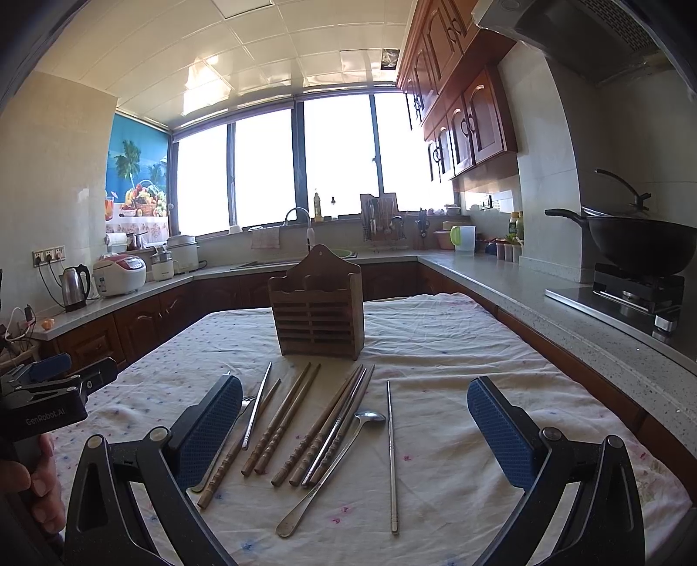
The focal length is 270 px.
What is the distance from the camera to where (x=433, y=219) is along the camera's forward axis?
1876mm

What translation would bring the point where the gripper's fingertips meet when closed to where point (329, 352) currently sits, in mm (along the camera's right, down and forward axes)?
(-42, 54, 313)

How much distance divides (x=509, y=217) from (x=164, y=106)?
9.166 ft

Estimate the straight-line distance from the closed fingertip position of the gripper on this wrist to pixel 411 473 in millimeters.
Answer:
142

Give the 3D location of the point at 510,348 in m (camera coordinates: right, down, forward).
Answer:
(0.268, 0.084, 0.398)

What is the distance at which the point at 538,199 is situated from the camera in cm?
73.1

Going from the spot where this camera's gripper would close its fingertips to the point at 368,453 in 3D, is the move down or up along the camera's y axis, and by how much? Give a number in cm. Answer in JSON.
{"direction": "down", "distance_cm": 11.2}

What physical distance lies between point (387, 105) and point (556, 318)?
2.34 m

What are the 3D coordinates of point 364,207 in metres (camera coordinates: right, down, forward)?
(0.076, -0.647, 1.824)

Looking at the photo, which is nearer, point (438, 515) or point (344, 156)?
point (438, 515)

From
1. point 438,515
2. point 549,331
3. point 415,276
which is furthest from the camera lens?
point 415,276

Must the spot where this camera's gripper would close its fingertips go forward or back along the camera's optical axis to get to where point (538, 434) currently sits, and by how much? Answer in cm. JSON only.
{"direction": "back", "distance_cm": 7.0}

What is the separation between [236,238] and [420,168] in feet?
5.39

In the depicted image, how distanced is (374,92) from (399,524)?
261.6 centimetres

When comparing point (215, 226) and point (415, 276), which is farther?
point (215, 226)

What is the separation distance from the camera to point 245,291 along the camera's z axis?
154.9 centimetres

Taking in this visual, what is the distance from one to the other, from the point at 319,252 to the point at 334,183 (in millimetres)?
1844

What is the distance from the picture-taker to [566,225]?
1.988 ft

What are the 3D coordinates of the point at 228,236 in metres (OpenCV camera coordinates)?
(-1.055, -0.529, 2.049)

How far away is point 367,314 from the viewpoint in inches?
25.68

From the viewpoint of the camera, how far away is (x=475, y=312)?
0.60 m

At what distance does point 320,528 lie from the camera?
14.4cm

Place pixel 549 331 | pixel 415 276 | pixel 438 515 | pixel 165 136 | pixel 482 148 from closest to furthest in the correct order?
1. pixel 438 515
2. pixel 549 331
3. pixel 482 148
4. pixel 415 276
5. pixel 165 136

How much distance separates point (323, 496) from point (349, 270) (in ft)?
1.16

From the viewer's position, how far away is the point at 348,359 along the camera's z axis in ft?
1.41

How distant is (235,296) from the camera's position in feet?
5.12

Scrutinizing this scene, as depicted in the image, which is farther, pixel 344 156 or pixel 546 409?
pixel 344 156
